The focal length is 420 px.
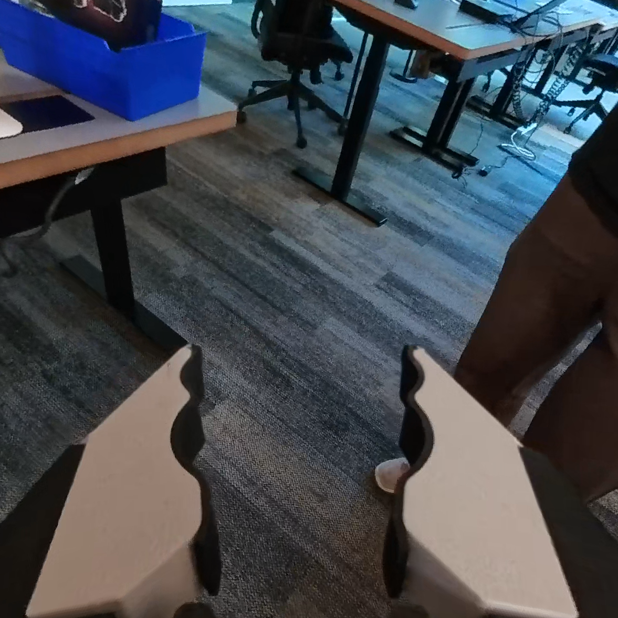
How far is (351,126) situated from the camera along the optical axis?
6.900ft

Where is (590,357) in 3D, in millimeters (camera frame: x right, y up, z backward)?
(431, -85, -653)

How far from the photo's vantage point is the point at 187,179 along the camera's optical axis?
2.152m

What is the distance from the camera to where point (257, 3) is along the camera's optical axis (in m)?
2.712

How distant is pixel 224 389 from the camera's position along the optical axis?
4.213 ft

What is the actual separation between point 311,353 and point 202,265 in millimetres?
579

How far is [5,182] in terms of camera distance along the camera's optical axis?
0.609 m

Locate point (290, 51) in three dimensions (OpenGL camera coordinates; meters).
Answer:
(-0.107, 1.276, -2.485)

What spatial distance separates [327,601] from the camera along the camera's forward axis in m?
0.886

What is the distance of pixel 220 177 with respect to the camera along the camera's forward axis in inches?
87.83

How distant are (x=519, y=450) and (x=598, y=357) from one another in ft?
2.227

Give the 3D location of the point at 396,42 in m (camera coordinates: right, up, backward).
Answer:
(0.322, 0.960, -1.821)

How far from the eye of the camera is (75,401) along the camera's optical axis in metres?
1.140

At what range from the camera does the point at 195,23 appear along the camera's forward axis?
3.971 metres
